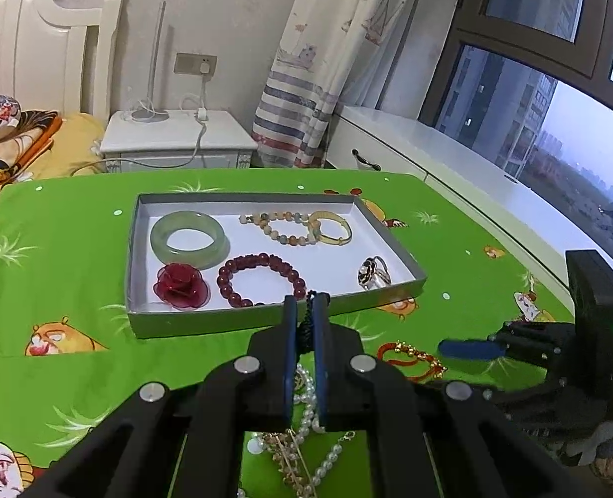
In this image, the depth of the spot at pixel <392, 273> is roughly three hundred sixty millimetres.
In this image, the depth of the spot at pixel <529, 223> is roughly four hundred eighty-three millimetres.
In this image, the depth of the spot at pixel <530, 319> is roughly three hundred fifty-five millimetres.
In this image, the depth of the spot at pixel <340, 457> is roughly one hundred eighty-one millimetres.
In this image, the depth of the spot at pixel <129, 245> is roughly two hundred forty millimetres.
